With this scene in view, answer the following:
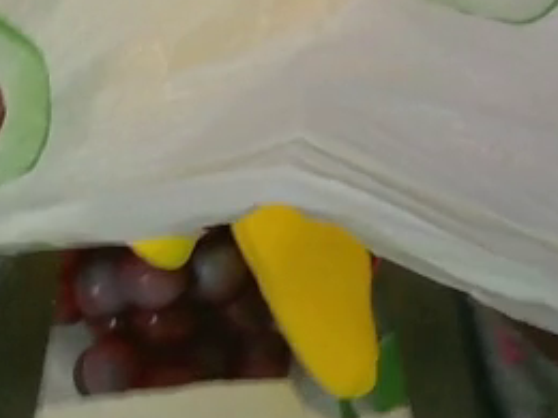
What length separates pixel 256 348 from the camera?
0.903 feet

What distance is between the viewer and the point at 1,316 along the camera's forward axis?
0.375 ft

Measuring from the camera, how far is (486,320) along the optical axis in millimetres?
99

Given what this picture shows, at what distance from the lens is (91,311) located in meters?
0.268

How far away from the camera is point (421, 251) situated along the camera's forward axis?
0.129 metres

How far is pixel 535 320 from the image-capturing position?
0.099 meters

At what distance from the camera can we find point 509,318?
99mm

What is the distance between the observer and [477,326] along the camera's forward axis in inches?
3.98

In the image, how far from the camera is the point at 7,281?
4.57 inches
